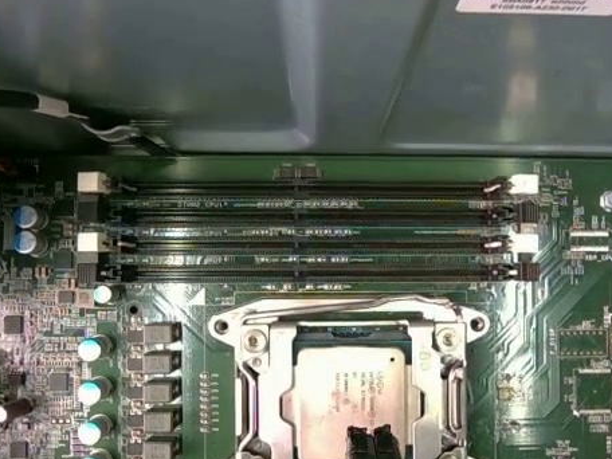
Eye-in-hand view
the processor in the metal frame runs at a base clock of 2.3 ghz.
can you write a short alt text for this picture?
a top-down view of a green circuit board with memory slots and a processor held in a metal frame.
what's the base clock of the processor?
its base clock is 2.3 ghz.
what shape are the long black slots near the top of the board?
they're long, thin, straight strips.
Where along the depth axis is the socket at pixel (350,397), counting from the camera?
About 18.7 centimetres.
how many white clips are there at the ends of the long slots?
four
